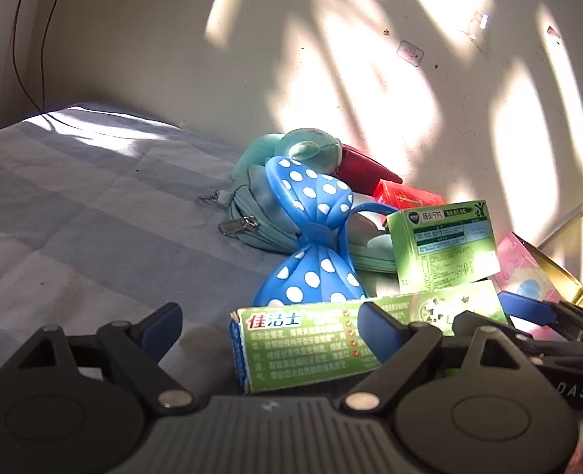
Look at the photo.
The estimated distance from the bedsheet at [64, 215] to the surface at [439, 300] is 0.26 metres.
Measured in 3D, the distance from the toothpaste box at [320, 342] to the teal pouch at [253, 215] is 0.12 metres.
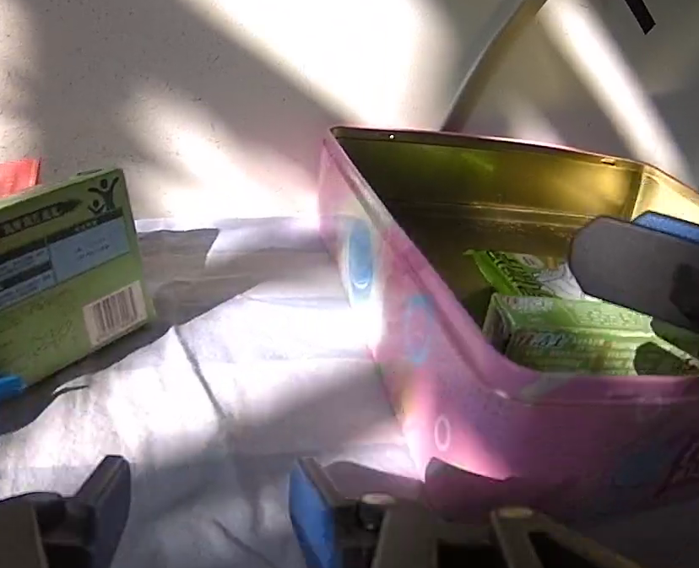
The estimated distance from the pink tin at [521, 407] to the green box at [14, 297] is 0.20 metres.
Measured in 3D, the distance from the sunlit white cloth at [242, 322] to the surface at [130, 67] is 0.19 metres.
